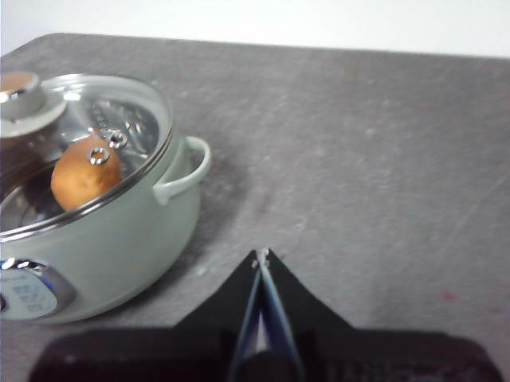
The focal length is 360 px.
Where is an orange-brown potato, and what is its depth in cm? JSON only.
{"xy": [78, 181], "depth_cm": 34.2}
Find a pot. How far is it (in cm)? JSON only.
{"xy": [76, 262], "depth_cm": 27.4}
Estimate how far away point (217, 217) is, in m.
0.426
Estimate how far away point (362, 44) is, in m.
0.713
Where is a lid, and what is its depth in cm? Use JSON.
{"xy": [50, 115], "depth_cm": 29.8}
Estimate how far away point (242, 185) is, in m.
0.464
